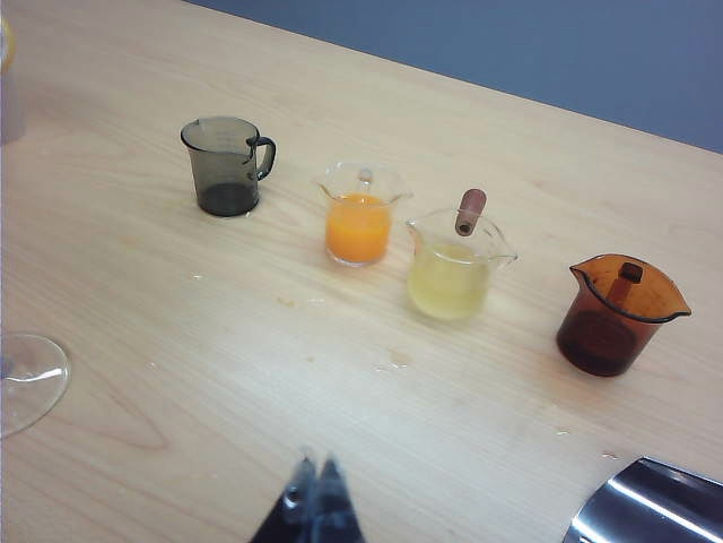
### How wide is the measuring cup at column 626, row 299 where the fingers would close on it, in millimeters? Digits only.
80

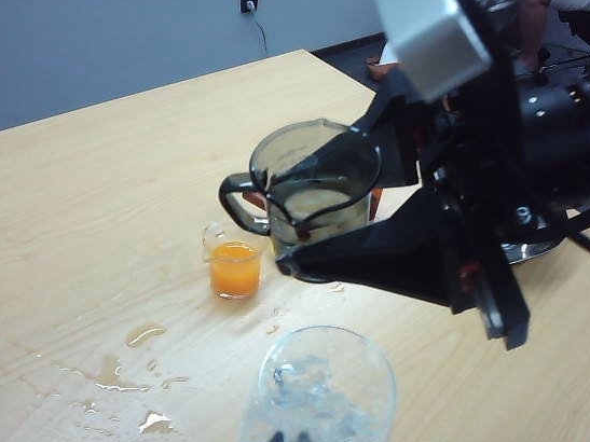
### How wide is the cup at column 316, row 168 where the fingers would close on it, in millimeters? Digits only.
79

